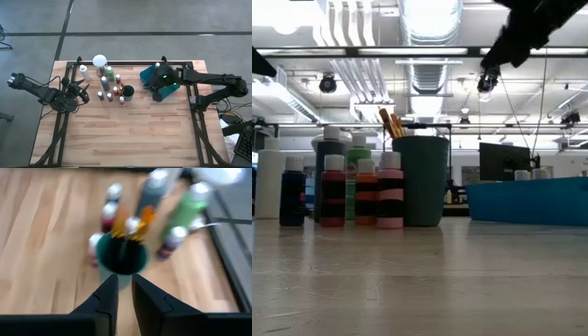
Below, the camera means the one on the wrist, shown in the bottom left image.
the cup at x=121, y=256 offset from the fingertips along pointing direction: 17.5 cm
